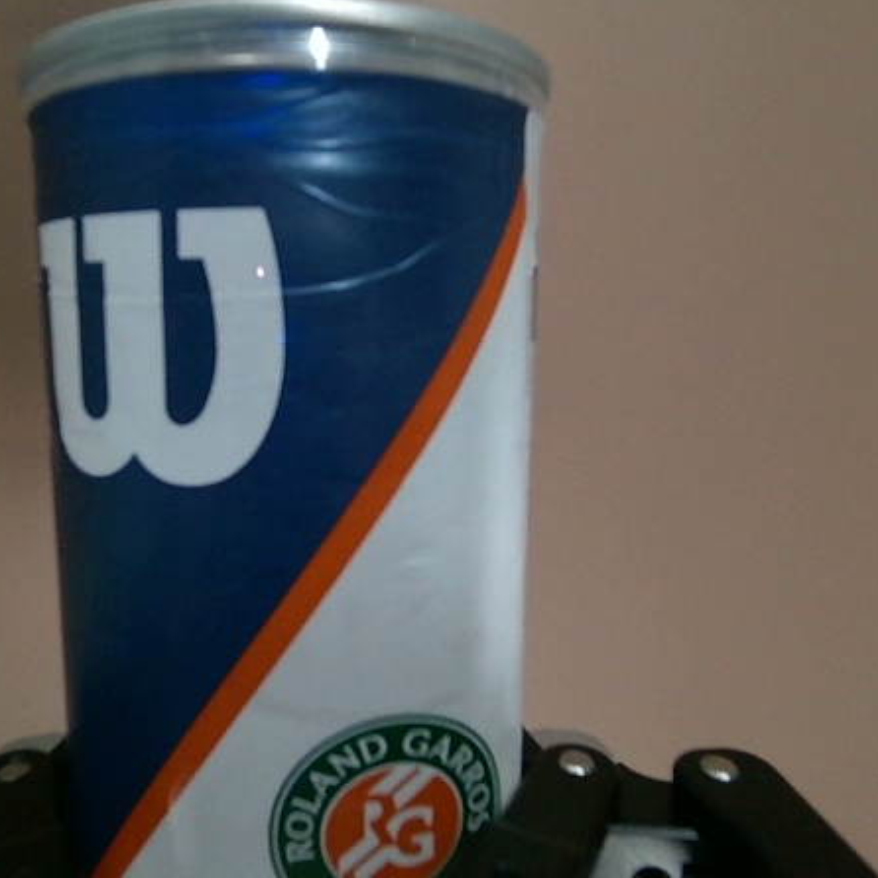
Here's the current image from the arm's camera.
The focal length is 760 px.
The can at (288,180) sits 0.117 meters from the gripper's fingertips.
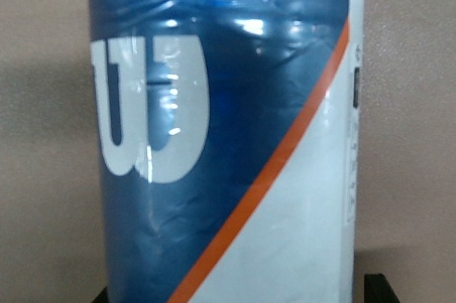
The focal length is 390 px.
The can sits 0.118 meters from the gripper's fingertips.
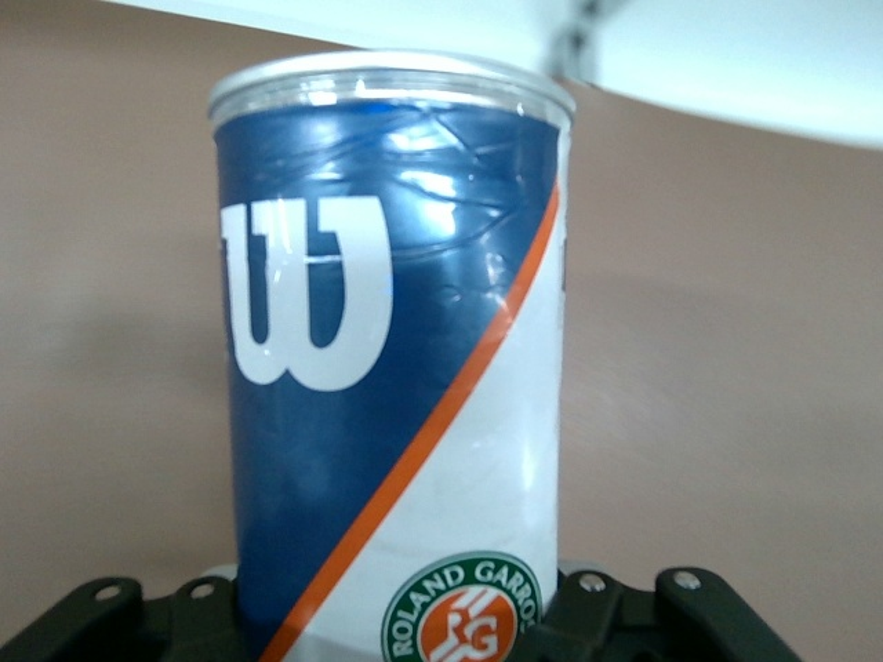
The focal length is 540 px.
The can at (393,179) sits 0.116 meters from the gripper's fingertips.
